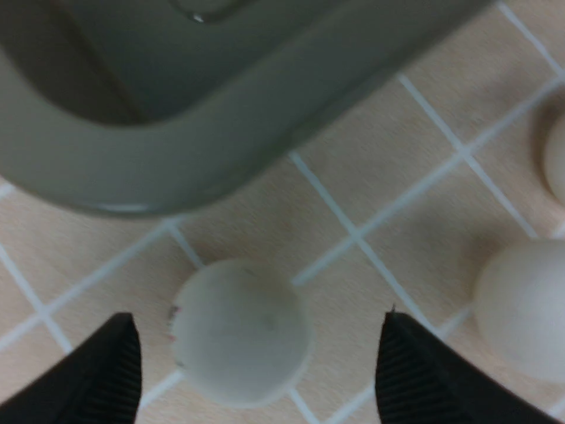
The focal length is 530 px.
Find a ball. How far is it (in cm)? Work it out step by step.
Position in the image: (549, 290)
Edges: (549, 240), (549, 381)
Size in pixels = 381 - 240 = 141 px
True size: about 3.8 cm
Depth = focal length * true size / size in pixels = 530 * 3.8 / 141 = 14.3 cm
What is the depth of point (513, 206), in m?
0.177
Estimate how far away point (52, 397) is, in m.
0.081
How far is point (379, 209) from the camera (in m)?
0.174
